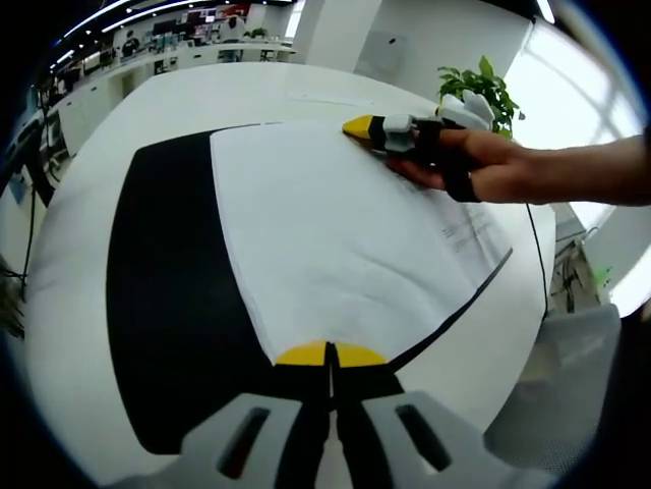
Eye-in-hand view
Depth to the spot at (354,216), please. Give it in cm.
18.6 cm.

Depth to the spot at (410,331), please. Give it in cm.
13.5 cm.

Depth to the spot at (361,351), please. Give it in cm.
9.7 cm.

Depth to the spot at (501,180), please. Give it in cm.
13.7 cm.

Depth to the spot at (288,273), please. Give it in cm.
14.1 cm.

